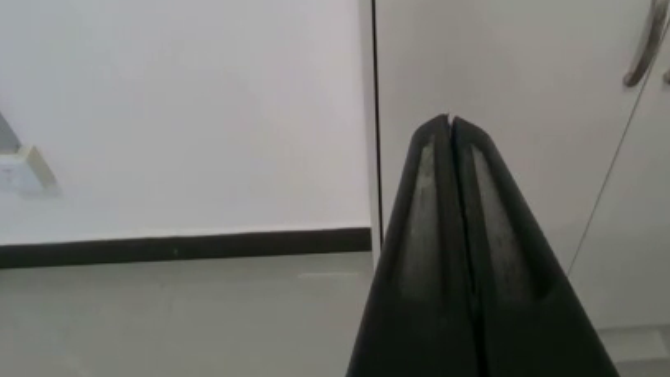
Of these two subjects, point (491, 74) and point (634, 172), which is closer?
point (491, 74)

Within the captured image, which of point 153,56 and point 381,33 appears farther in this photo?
point 153,56

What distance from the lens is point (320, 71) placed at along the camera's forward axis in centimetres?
82.5

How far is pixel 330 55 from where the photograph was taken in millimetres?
802

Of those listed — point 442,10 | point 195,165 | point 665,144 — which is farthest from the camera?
point 195,165

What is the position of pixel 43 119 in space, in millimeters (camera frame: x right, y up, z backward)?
(-458, 112, -914)

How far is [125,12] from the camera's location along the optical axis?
76.9 cm

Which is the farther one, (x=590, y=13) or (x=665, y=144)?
(x=665, y=144)

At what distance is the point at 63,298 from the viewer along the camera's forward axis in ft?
3.77

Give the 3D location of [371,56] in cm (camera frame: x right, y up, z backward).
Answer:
(3.0, 10.7, -43.3)

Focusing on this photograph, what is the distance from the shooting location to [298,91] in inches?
33.60

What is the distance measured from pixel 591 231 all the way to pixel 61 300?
1.00 meters

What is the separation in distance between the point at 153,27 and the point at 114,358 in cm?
62.3

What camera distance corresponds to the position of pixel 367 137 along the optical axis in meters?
0.50

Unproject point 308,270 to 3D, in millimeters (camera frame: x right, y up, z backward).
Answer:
(-51, -166, -1126)

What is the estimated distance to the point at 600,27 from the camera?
0.43 meters

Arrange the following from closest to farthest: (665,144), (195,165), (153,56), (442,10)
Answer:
(442,10), (665,144), (153,56), (195,165)

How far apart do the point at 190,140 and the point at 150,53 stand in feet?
0.56

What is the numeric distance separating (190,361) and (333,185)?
41.2cm

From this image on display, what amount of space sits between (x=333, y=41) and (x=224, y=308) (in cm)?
58.2

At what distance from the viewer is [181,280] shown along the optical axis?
114.3 centimetres

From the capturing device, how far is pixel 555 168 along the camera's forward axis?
559 mm

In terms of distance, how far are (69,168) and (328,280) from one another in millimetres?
507
